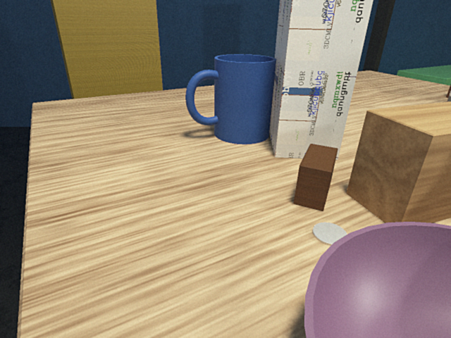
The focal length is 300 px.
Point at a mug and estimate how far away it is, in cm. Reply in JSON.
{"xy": [237, 97], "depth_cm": 32.2}
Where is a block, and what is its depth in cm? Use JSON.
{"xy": [315, 177], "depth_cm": 22.1}
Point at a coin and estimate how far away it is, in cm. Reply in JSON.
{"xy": [328, 232], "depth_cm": 20.6}
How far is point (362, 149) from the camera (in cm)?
23.0
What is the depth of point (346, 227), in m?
0.215
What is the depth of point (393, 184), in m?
0.208
